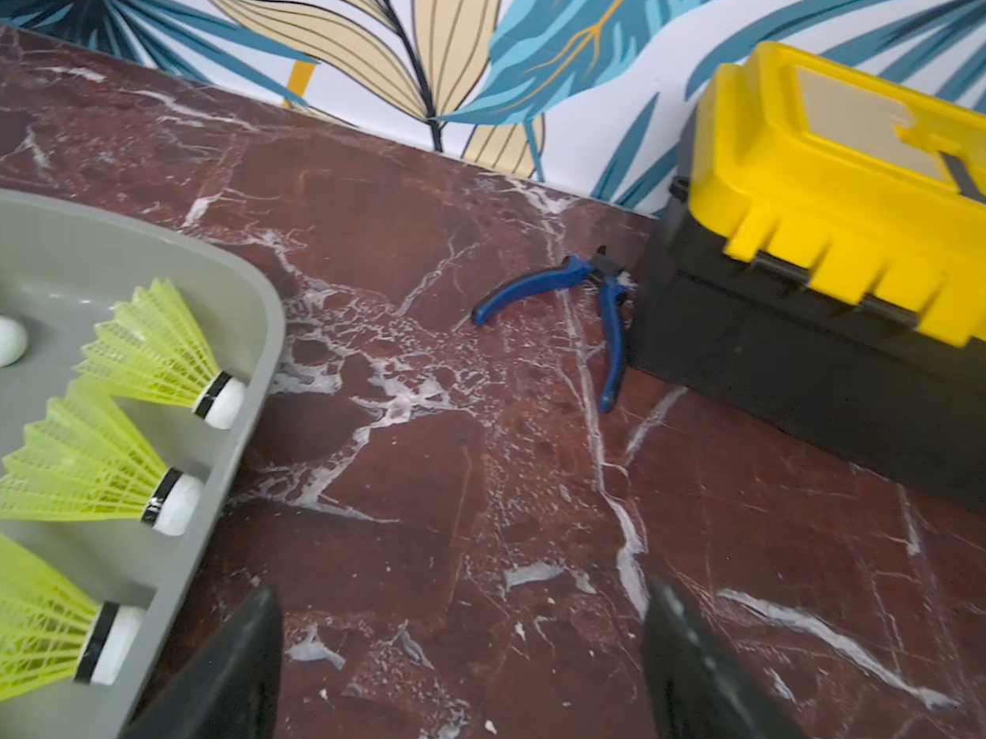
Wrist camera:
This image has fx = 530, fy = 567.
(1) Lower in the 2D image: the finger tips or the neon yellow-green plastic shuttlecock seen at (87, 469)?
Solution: the finger tips
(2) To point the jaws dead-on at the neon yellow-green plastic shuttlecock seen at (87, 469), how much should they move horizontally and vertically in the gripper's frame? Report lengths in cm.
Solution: 16cm left, 7cm down
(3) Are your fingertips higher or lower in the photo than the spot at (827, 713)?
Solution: higher
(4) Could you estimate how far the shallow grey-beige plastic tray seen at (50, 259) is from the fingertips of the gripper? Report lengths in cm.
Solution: 34cm
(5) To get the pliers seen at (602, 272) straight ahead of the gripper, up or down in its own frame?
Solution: down
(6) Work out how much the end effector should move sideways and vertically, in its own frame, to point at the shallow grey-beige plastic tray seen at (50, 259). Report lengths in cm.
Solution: 25cm left, 3cm down
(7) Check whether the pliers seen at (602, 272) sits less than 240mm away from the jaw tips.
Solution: no
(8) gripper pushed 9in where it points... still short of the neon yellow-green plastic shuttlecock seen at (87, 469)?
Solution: no
